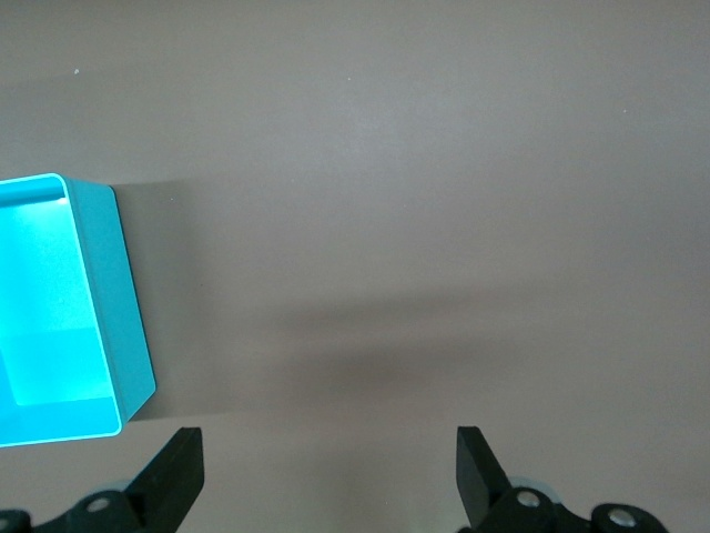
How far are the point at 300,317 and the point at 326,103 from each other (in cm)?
27.9

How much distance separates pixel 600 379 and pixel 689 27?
0.440 meters

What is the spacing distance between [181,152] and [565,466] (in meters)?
0.680

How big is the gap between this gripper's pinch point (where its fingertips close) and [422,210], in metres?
0.423

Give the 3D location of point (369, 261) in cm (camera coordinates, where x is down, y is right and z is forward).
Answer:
(-1.3, 1.5, 56.9)

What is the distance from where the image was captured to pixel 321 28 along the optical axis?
1.708ft

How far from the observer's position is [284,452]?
2.055ft

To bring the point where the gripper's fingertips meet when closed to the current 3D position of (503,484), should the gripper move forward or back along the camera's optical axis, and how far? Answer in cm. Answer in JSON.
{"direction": "back", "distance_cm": 5.0}

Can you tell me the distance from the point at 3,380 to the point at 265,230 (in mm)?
448

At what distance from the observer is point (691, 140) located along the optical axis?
0.517 metres

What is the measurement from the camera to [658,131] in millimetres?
518

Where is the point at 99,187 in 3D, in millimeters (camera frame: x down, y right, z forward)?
(-106, -325, 535)

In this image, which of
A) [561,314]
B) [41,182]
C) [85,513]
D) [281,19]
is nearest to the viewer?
[85,513]

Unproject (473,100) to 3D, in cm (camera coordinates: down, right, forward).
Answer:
(-20.9, 14.1, 52.5)

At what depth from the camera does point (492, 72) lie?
1.699 feet

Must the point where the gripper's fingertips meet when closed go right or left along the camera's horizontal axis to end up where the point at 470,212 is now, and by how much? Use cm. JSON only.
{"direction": "right", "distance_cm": 15.4}

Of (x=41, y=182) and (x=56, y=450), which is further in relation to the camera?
(x=56, y=450)

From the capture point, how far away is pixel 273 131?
546 mm

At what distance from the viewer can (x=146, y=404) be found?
2.059 ft

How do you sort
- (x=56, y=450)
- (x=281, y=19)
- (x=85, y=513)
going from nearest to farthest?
(x=85, y=513), (x=281, y=19), (x=56, y=450)

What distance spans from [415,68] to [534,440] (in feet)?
1.710

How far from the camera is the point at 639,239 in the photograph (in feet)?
1.777

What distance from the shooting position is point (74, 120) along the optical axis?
559 mm

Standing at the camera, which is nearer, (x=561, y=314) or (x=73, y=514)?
(x=73, y=514)

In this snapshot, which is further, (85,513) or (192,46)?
(192,46)

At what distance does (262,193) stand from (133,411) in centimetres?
32.9

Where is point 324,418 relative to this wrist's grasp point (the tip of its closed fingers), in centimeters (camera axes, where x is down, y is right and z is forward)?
(14.7, -3.8, 44.8)
